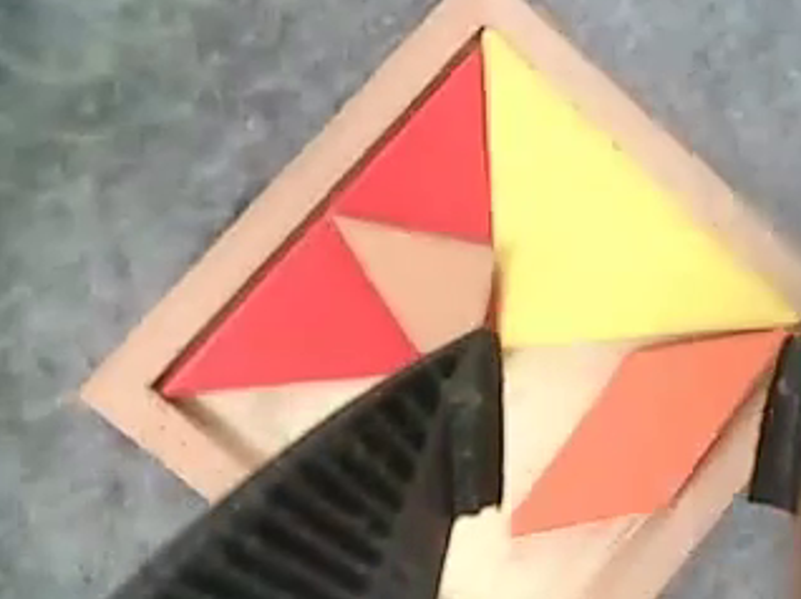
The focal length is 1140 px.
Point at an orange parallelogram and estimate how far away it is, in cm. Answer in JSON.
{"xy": [646, 429], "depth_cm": 25.9}
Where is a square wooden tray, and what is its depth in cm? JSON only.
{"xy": [170, 396], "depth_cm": 24.3}
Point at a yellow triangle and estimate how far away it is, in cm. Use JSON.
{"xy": [588, 230], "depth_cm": 26.1}
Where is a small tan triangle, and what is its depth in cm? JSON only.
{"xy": [426, 273], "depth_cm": 25.2}
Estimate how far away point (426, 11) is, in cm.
25.6
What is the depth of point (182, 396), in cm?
24.4
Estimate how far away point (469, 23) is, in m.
0.25
